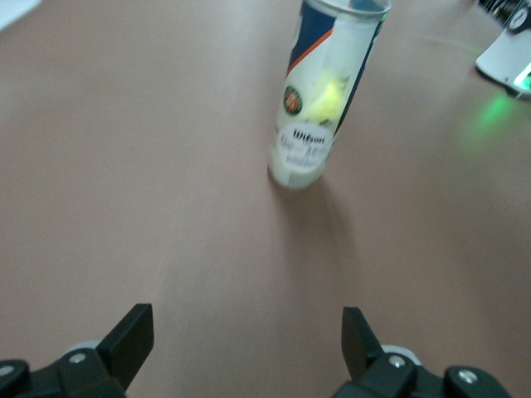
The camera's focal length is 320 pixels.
lateral correction for the can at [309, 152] = Right by 0.06 metres.
delta to the ball (gripper frame) = Right by 0.07 metres / up by 0.15 metres / forward by 0.15 metres.
forward distance from the jaw tips along the gripper's axis to the can = 0.20 metres.
the can vertical displacement from TCP boresight, wrist camera = Up by 0.10 metres.
